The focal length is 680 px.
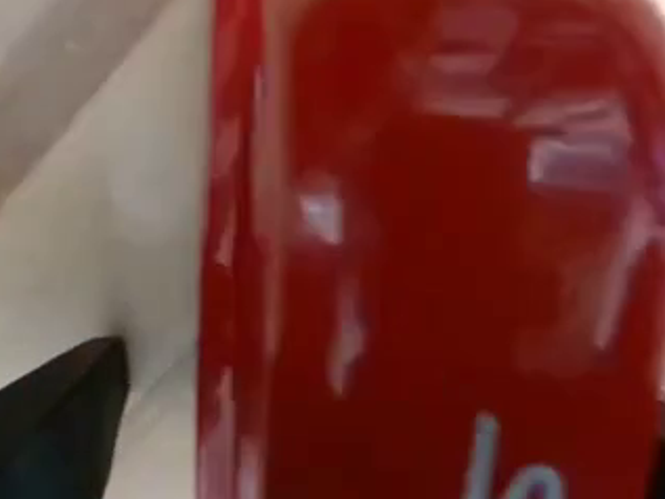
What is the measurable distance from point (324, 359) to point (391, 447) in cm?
1.0

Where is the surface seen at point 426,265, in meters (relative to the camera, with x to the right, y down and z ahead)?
(0.008, 0.001, 0.062)

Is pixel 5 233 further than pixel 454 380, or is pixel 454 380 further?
pixel 5 233

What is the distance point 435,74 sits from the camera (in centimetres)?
6.3

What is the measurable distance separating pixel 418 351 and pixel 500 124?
0.071 feet

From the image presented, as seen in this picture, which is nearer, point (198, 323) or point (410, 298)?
point (410, 298)

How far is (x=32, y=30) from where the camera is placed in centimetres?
9.6

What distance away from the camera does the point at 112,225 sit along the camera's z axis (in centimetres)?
10.5

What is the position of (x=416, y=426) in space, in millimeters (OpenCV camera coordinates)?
(7, 16, 64)

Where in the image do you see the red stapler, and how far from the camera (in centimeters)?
(441, 263), 6.2 centimeters

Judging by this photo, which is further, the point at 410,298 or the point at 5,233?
the point at 5,233

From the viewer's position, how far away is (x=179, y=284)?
109 millimetres

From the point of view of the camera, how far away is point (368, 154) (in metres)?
0.062

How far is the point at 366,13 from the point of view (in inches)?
2.56

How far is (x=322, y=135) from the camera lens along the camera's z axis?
62 mm

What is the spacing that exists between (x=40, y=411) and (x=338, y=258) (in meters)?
0.040

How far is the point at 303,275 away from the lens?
0.062 m

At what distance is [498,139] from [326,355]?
2.5 cm
